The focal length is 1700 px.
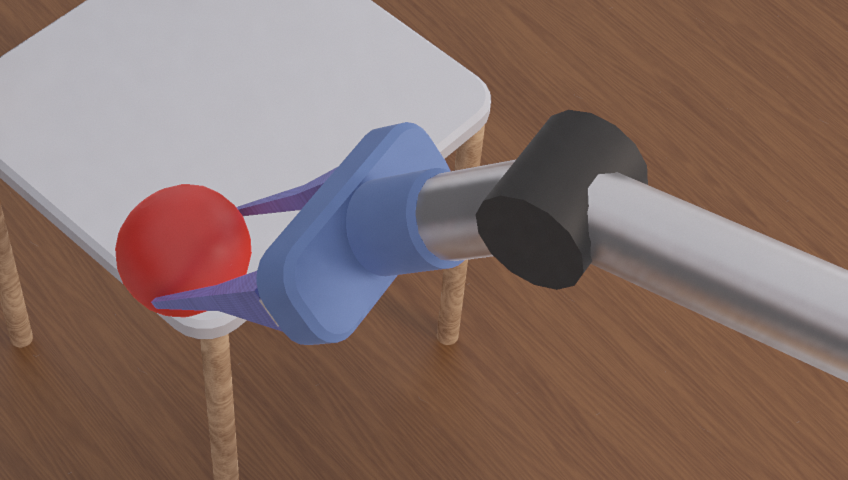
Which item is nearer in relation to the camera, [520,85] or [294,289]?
[294,289]

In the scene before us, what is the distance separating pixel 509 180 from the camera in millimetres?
717

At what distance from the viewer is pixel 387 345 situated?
7.109 ft

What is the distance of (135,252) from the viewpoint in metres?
0.892

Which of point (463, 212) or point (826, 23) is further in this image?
point (826, 23)

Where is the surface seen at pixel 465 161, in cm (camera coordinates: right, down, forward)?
(4.6, -8.6, 187.4)

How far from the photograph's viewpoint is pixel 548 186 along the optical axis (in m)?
0.707

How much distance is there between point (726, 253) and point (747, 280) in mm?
14

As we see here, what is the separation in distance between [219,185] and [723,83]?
99.3 centimetres

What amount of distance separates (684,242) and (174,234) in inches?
12.10

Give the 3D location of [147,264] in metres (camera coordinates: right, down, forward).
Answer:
(-0.144, 0.013, 0.889)

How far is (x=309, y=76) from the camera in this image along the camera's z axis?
71.53 inches

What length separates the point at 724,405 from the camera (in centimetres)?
214.0

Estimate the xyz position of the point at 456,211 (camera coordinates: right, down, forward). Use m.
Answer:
(0.014, -0.013, 0.753)

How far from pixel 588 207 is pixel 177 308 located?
0.869 ft

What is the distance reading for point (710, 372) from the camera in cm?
216.8

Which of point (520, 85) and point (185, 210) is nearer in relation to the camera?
point (185, 210)

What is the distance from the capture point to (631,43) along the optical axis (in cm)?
250.1

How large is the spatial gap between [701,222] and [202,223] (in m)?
0.303

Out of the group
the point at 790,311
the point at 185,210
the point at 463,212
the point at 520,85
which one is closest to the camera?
the point at 790,311

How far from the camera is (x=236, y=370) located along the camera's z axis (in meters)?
2.133

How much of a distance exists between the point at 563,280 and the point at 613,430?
141.2 cm

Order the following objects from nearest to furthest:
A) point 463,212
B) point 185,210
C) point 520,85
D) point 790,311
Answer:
point 790,311 → point 463,212 → point 185,210 → point 520,85
